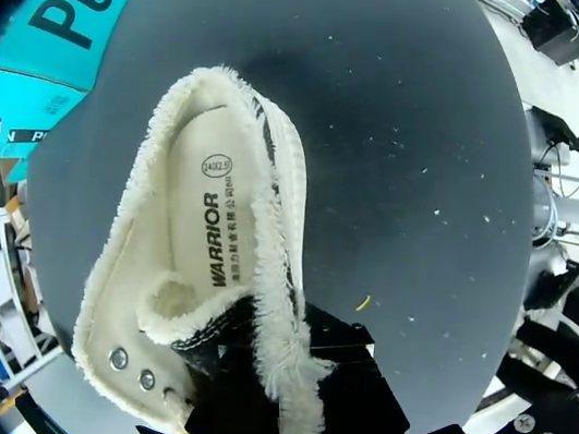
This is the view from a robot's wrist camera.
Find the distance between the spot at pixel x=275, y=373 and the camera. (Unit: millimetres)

Roughly 54mm.

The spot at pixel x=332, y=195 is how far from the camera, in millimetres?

Roughly 126mm.

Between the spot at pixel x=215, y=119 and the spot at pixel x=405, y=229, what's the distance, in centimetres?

Roughly 12cm.

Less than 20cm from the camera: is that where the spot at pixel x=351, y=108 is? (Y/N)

Y.

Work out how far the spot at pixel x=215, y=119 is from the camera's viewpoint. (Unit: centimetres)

Roughly 10cm.

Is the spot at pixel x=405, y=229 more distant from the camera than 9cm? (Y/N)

Y.

